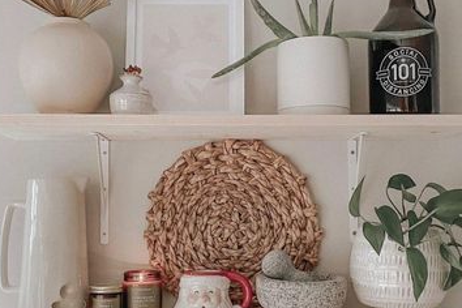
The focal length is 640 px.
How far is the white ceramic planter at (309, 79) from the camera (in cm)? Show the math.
Endpoints: (313, 36), (313, 113)
True size ≈ 14.3 cm
Size in pixels = 113 − 36 = 77 px
Distance = focal length × true size ÷ size in pixels = 640 × 14.3 ÷ 77 = 118.9 cm
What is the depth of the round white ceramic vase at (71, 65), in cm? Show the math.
Endpoints: (18, 65), (113, 65)
True size ≈ 17.9 cm
Size in pixels = 113 − 18 = 95 px
Distance = focal length × true size ÷ size in pixels = 640 × 17.9 ÷ 95 = 120.6 cm
